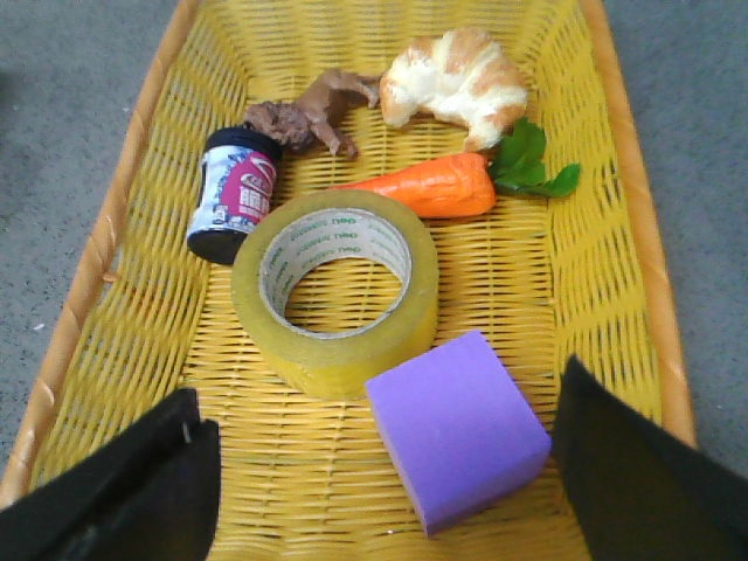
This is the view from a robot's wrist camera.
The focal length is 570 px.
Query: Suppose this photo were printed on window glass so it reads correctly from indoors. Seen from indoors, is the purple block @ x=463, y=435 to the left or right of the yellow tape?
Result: right
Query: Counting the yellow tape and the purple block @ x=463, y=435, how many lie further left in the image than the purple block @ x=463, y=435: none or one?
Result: one
